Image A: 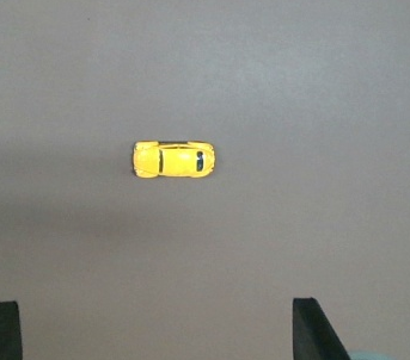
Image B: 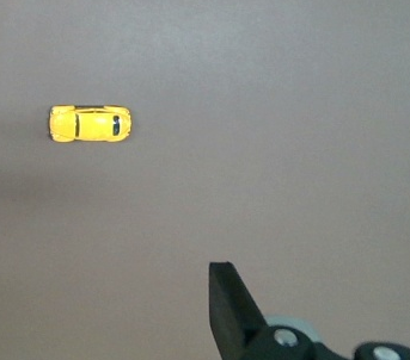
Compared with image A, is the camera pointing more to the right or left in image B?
Right.
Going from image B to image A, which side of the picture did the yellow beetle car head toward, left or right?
Right.
